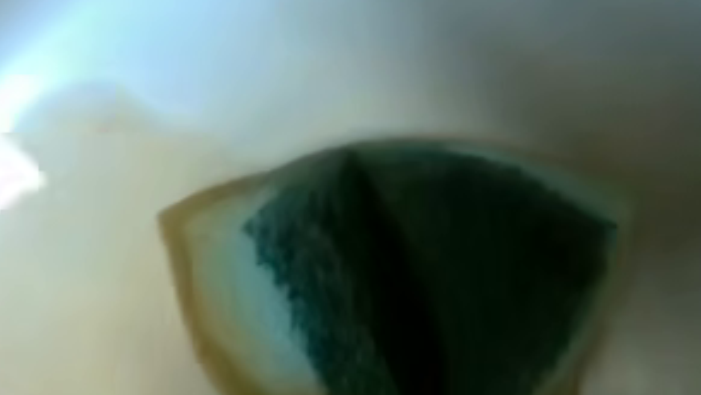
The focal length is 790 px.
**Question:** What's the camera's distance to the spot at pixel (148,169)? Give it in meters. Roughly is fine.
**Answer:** The spot at pixel (148,169) sits 0.10 m from the camera.

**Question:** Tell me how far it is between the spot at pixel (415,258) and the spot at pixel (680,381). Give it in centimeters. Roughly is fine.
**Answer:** The distance from the spot at pixel (415,258) to the spot at pixel (680,381) is 5 cm.

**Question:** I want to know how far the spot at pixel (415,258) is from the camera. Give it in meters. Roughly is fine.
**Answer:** The distance from the camera to the spot at pixel (415,258) is 0.09 m.

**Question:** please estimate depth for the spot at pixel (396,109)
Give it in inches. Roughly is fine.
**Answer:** From where the picture was taken, the spot at pixel (396,109) is about 4 in away.

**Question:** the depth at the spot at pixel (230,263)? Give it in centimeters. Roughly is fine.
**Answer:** From the lens, the spot at pixel (230,263) is about 10 cm away.

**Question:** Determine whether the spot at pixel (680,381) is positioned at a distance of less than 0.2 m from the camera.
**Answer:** Yes.

